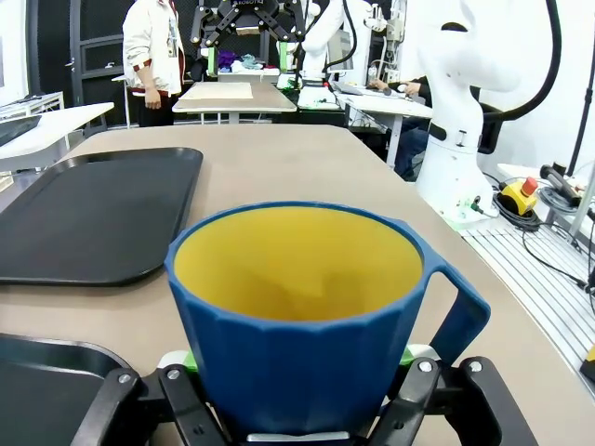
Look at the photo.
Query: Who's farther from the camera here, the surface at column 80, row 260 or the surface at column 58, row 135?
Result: surface at column 58, row 135
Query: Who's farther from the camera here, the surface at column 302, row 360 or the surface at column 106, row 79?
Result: surface at column 106, row 79
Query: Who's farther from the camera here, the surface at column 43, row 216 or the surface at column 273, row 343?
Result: surface at column 43, row 216
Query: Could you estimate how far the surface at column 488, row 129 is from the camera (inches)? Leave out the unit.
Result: 87.2
